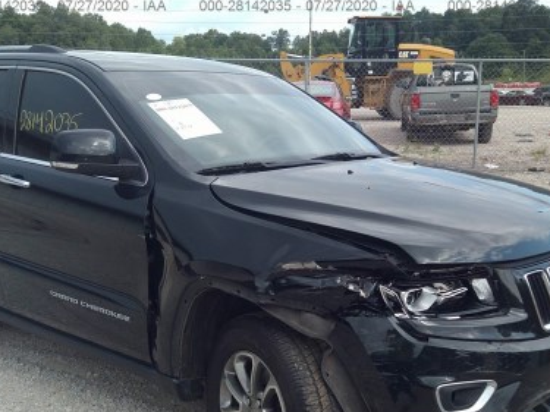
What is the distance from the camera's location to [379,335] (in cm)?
242

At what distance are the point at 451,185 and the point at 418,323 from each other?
0.96 m

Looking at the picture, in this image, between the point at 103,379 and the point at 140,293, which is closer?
the point at 140,293

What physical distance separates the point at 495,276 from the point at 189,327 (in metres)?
1.29

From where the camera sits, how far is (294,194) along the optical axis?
294 cm

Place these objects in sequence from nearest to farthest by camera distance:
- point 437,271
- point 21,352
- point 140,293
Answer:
point 437,271 → point 140,293 → point 21,352

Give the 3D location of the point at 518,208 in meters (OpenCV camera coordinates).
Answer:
(0.99, 0.01, 2.91)

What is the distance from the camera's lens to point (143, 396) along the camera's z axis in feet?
13.3

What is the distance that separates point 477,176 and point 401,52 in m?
21.9

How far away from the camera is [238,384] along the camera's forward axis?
2.98 meters

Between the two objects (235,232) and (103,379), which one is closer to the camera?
(235,232)

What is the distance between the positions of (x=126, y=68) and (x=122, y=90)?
0.87 feet

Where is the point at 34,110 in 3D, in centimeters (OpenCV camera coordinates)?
(-125, -49, 391)

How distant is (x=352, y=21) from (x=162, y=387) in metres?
24.1

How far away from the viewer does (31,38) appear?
65.6ft

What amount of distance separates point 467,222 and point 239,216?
2.88 feet

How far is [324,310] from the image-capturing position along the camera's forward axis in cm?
253

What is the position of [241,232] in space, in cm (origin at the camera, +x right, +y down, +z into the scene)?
(-13, 10, 282)

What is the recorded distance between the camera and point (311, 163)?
11.8 ft

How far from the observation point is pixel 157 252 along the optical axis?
3109mm

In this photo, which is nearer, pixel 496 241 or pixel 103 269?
pixel 496 241

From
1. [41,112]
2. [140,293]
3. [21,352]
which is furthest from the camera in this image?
[21,352]

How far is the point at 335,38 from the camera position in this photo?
101 ft
